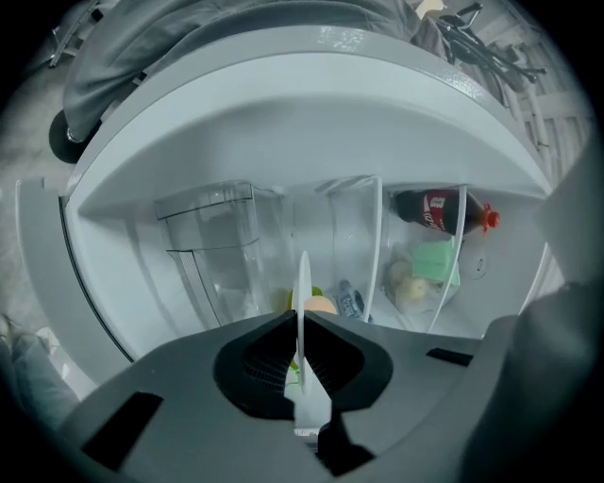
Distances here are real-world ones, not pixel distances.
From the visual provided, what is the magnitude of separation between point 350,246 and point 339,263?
75 mm

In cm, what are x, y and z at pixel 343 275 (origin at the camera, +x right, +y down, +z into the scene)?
(16.3, 13.1, 52.2)

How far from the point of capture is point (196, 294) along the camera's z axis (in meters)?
0.184

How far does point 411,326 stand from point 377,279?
0.737 ft

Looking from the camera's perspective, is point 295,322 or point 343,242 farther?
point 343,242

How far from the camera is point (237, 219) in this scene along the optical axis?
15.8 centimetres

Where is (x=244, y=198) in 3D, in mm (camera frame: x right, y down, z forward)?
(-65, -50, 156)

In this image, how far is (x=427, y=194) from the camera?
0.265 metres

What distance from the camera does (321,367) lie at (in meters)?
0.079

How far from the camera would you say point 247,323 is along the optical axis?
8.1cm

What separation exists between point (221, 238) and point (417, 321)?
0.557 metres

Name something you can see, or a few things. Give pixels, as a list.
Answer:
- plate (303,292)
- egg (323,305)
- cola bottle (435,209)

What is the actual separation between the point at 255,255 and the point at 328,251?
356 millimetres

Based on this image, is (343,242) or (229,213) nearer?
(229,213)

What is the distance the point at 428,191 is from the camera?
10.17 inches

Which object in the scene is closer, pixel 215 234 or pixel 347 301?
pixel 215 234

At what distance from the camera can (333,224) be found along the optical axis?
469mm

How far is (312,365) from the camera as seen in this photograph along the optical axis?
8.7 cm
